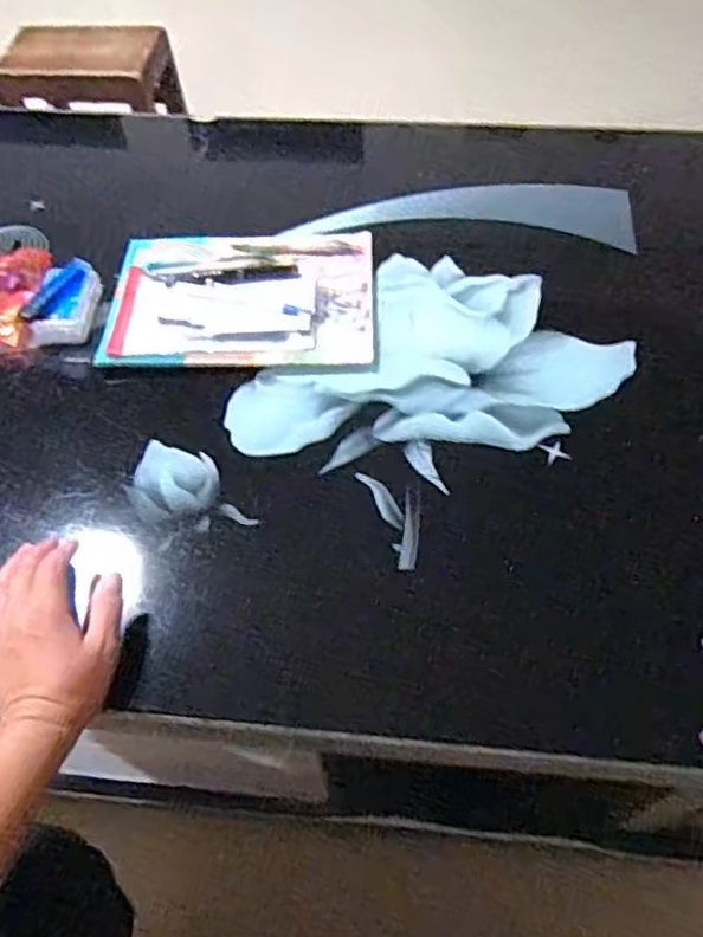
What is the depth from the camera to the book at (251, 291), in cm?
72.8
